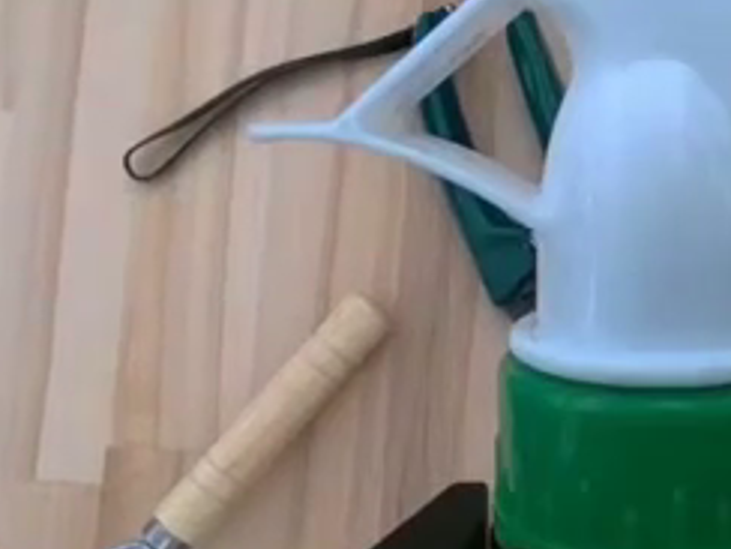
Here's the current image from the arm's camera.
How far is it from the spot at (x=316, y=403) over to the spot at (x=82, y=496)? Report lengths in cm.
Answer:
8.5 centimetres.
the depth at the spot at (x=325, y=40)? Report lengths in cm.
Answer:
34.6 centimetres.
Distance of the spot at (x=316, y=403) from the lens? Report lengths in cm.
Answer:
30.8 centimetres.
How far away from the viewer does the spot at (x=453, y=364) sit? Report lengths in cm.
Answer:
31.3 centimetres.
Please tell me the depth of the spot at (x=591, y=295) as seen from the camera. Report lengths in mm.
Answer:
77 millimetres.
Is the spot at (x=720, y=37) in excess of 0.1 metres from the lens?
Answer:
No.
